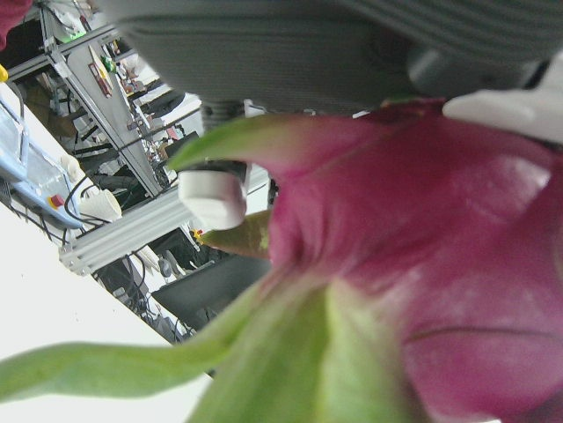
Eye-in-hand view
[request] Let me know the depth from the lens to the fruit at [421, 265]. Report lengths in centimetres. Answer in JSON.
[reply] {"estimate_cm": 8.5}
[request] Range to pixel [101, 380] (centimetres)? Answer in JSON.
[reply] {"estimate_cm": 11.6}
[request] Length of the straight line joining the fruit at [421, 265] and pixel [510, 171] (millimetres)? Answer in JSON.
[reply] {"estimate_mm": 27}
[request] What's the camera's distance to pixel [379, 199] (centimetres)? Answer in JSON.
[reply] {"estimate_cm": 8.9}
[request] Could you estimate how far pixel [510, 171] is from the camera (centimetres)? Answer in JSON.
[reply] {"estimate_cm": 8.5}
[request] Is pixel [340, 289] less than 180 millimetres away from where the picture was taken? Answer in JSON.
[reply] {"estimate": true}
